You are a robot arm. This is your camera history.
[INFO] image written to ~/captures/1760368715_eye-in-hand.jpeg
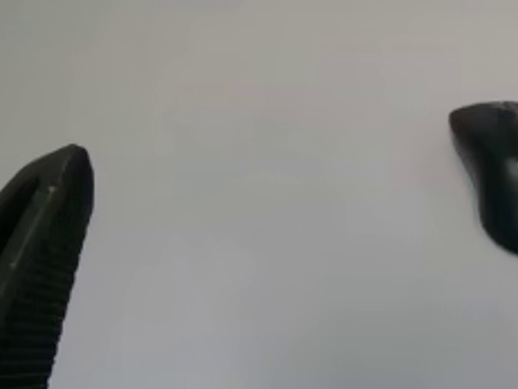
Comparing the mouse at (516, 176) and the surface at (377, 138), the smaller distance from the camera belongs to the mouse at (516, 176).
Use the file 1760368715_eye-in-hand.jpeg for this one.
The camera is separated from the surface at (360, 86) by 487mm.
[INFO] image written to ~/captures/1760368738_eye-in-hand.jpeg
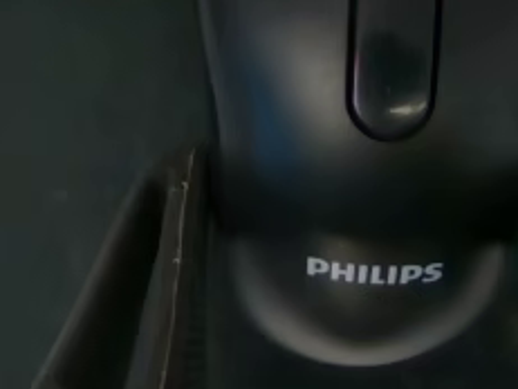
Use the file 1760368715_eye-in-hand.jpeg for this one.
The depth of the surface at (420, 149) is 442mm.
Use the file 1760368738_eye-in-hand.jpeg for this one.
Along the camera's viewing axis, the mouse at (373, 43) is 94mm out.
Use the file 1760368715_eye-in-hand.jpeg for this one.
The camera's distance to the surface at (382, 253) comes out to 387mm.
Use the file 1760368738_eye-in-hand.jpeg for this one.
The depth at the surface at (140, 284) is 101mm.
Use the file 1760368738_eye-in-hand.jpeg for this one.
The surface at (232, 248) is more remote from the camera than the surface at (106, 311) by 27mm.
